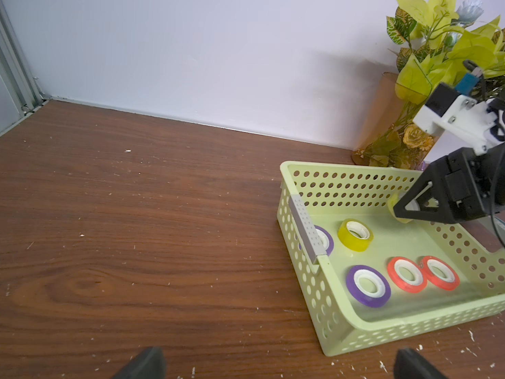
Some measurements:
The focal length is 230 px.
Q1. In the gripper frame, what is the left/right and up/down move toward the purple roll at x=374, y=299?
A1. Right by 0.113 m / down by 0.116 m.

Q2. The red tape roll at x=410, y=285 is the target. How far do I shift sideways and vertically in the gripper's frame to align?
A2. Right by 0.173 m / down by 0.120 m.

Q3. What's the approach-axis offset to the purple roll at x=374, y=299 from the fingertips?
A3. 0.146 m.

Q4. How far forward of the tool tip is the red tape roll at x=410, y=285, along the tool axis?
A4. 0.175 m.

